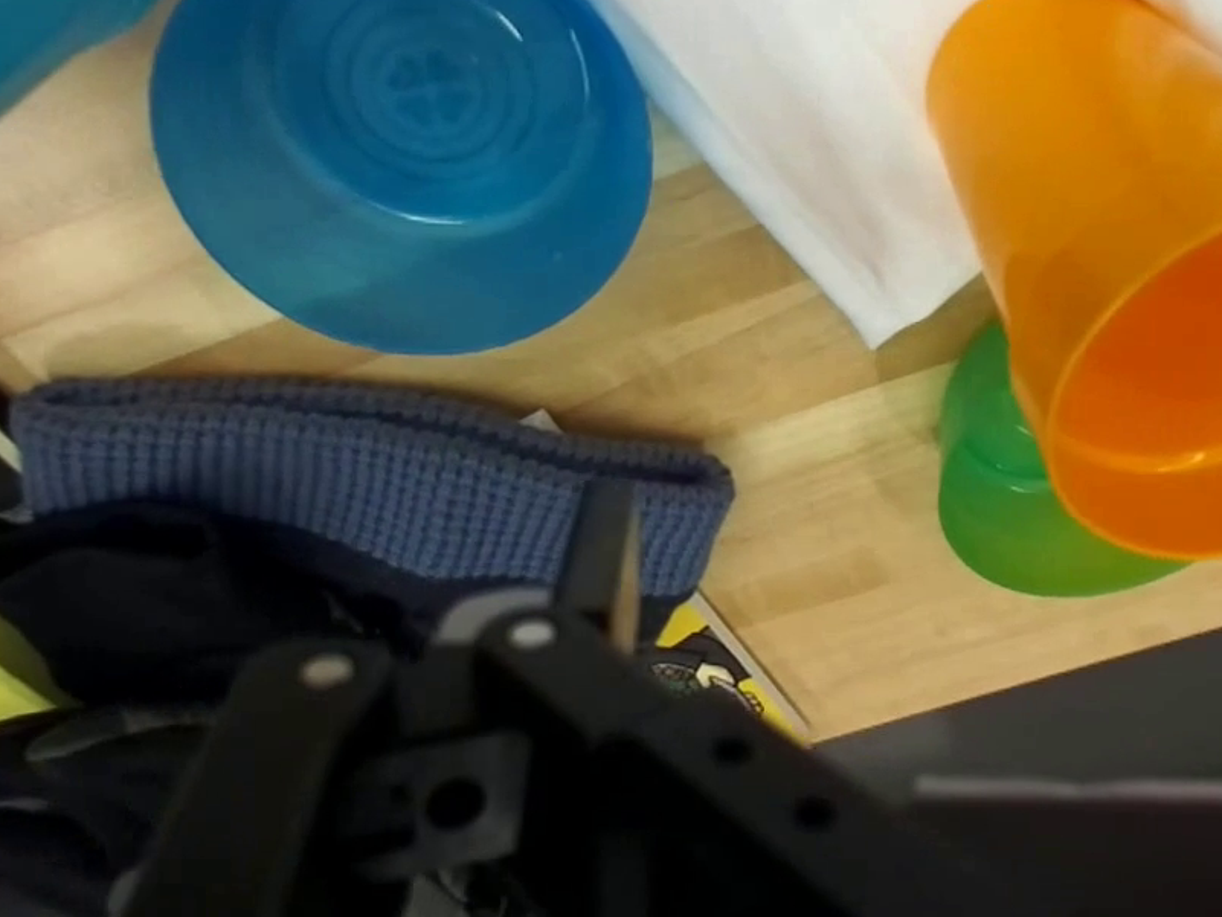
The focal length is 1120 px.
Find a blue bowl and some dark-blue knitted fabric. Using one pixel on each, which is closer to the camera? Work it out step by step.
Blue bowl: at (392, 131), depth ≈ 31.4 cm
Dark-blue knitted fabric: at (376, 484), depth ≈ 35.1 cm
Depths: 31.4 < 35.1
Closer: blue bowl
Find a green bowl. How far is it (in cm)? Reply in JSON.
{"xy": [1032, 516], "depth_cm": 41.4}
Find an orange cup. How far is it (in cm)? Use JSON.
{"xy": [1125, 208], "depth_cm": 20.5}
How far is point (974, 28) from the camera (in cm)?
29.9
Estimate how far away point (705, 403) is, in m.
0.39
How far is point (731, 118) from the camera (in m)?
0.32
